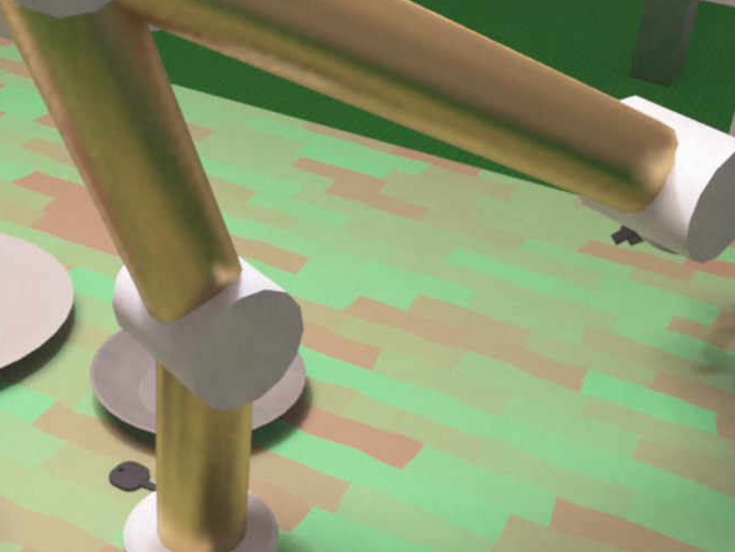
Q1. Report the depth value at the spot at pixel (731, 163). Use millimeters. A rough figure will do. Answer in JSON.
A1. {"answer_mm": 596}

Q2. Roughly how far is the key at pixel (131, 477) from the spot at pixel (69, 109) in the actual scene in millimeters? A rough figure will do. Answer in JSON.
A2. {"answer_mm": 356}

Q3. Please tell me the depth of the key at pixel (131, 477) as seen from the camera. Use millimeters. A rough figure will do. Answer in JSON.
A3. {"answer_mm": 757}

